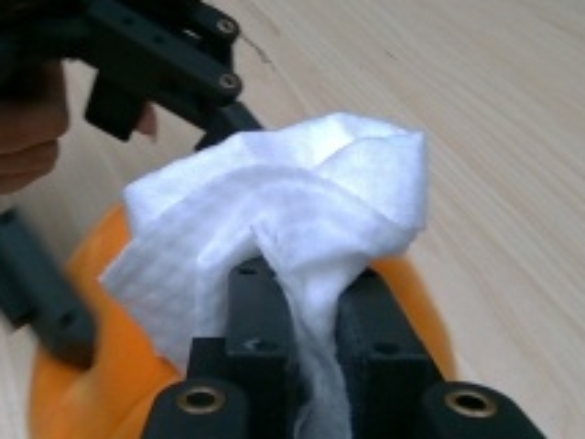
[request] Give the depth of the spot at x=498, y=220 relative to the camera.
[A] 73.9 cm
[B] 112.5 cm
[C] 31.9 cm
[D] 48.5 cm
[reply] C
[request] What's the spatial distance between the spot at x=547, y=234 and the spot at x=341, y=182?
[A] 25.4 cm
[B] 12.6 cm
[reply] A
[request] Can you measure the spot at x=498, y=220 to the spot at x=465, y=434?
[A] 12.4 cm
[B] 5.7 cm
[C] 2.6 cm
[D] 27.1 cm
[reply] D
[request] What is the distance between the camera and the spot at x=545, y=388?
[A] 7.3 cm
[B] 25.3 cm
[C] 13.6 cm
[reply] B
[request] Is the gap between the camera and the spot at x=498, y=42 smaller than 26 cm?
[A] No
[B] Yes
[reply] A
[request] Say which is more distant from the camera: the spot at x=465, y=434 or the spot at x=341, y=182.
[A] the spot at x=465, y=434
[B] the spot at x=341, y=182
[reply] B
